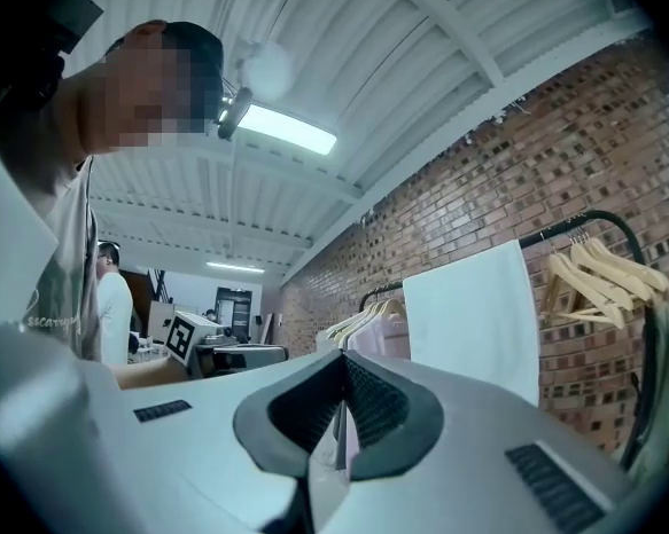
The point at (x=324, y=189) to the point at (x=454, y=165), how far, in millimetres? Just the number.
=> 1254
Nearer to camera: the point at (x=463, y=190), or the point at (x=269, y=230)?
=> point at (x=463, y=190)
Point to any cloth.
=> (x=476, y=314)
